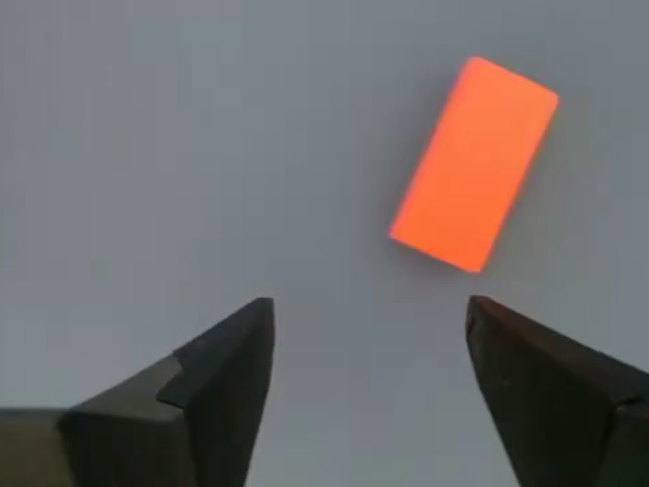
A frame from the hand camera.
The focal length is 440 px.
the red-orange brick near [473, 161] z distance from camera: 14 centimetres
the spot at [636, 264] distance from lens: 16 centimetres
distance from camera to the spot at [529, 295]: 16 centimetres
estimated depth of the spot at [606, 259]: 16 centimetres
